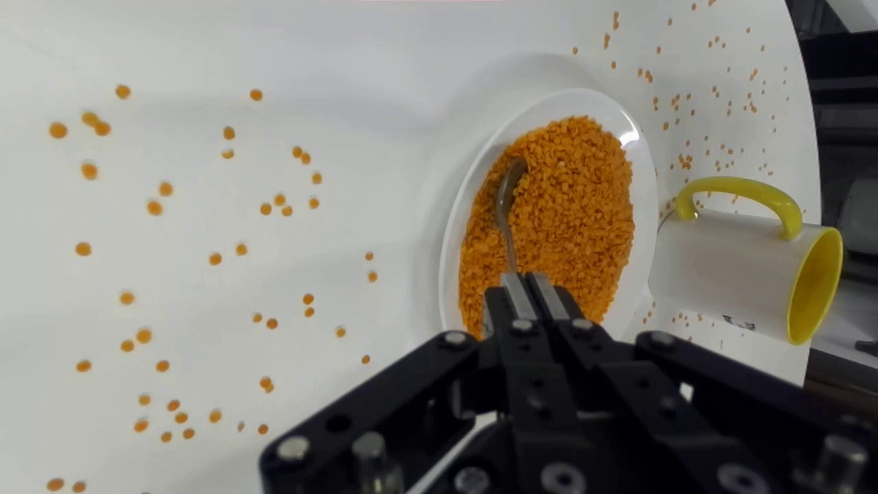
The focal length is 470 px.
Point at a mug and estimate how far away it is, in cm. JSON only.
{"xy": [748, 269], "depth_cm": 30.6}
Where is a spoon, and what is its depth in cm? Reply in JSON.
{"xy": [516, 170], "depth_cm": 24.6}
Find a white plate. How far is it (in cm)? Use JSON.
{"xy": [571, 101], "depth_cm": 25.6}
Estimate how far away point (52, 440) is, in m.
0.163
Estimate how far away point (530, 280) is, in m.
0.160
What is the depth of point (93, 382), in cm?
16.6
